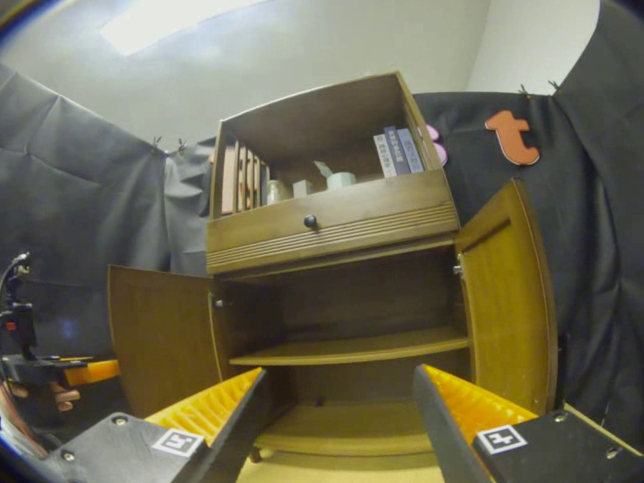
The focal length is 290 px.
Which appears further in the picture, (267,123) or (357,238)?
(267,123)

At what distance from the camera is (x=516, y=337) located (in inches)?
9.99

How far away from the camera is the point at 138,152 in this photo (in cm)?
84.5

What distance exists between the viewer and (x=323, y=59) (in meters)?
1.578

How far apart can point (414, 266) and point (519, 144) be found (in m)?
0.680

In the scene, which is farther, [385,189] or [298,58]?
[298,58]

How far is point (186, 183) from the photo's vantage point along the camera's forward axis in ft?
3.308

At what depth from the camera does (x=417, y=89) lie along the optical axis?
6.231 ft

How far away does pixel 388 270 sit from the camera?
2.737 feet

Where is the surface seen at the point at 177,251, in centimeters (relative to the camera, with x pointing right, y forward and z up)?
(-51.3, 89.9, -3.6)

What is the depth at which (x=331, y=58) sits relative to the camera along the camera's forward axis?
1580 mm

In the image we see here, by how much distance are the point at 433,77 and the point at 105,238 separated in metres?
2.398

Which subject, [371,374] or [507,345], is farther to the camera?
[371,374]

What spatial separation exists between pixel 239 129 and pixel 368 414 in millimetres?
1104

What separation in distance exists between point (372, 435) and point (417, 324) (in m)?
0.400

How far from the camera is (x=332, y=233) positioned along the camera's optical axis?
0.522m

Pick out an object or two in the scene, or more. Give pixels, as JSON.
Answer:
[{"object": "wide brown panel", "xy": [158, 337]}]

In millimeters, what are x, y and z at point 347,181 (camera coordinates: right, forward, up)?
(65, 712, 178)
